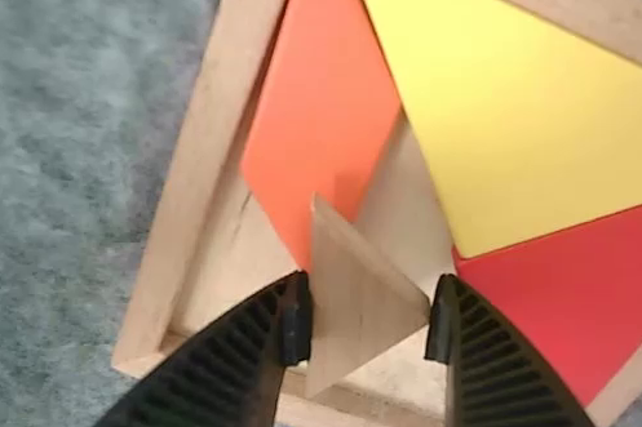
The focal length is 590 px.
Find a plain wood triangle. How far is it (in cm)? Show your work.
Location: (368, 305)
Edges: (313, 296), (428, 299)
Size in the image = √((428 - 313)² + (299 - 296)²) = 115 px
Actual size ≈ 2.3 cm
Distance = focal length × actual size / size in the image = 590 × 2.3 / 115 = 11.8 cm
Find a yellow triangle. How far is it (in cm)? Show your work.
Location: (547, 133)
Edges: (456, 244), (560, 28)
Size in the image = √((560 - 456)² + (244 - 28)²) = 240 px
Actual size ≈ 4.7 cm
Distance = focal length × actual size / size in the image = 590 × 4.7 / 240 = 11.6 cm
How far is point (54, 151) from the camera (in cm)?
12.9
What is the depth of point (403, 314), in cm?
11.5
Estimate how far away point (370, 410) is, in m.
0.158
